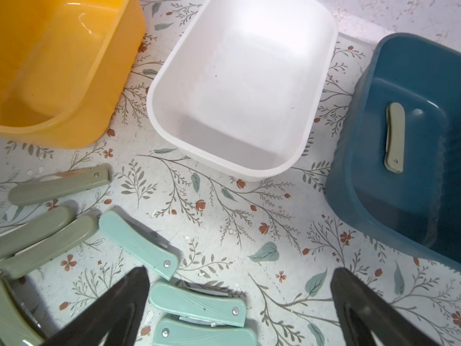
Question: tool tip to the yellow box seen at [55, 125], distance please
Tell me briefly.
Answer: 21.2 centimeters away.

Question: Relative to the gripper's current aim, how far over and up or down is the white box seen at [158, 99]? Tell me briefly.
Answer: You'd go 8.7 centimeters to the left and 5.9 centimeters up.

Question: How far do I shift left or right to line up with the dark blue box seen at [343, 179]? Tell me briefly.
Answer: Approximately 9.6 centimeters to the right.

Question: What planar move lines the claw up with the mint-teal knives seen at [198, 304], no forward motion? Tell me briefly.
Answer: 4.3 centimeters to the left and 11.3 centimeters down should do it.

Question: How far to go forward till I'm level with the dark blue box seen at [343, 179]? Tell me briefly.
Answer: Something like 9.8 centimeters.

